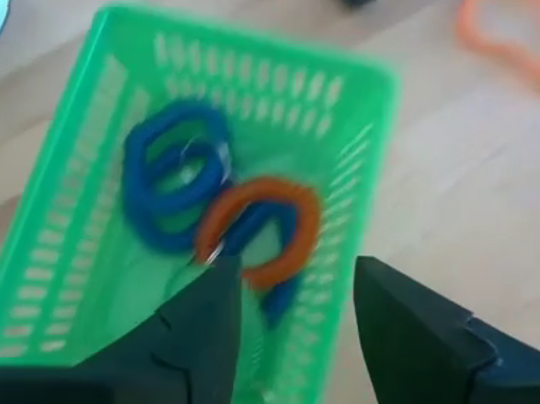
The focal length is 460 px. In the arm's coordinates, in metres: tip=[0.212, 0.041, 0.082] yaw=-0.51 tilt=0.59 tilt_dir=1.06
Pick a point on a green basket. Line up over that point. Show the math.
Green basket: pixel (54, 278)
Where the gripper would land: (281, 291)
Offset right in the image ≈ -0.088 m
Offset up in the image ≈ 0.005 m
Image right, in the arm's axes = (cos(yaw), sin(yaw)) = (cos(-0.51), sin(-0.51)) = (0.873, -0.488)
Image up, in the arm's axes = (-sin(yaw), cos(yaw)) = (0.488, 0.873)
Move = offset right × image right + offset up × image up = -0.088 × (0.873, -0.488) + 0.005 × (0.488, 0.873) = (-0.074, 0.047) m
Goal = tip + move = (0.212, 0.041) + (-0.074, 0.047) = (0.138, 0.088) m
Length of the move = √((-0.074)² + 0.047²) = 0.088 m
Already lined up (within 0.02 m)? 0.088 ≥ 0.02, so no
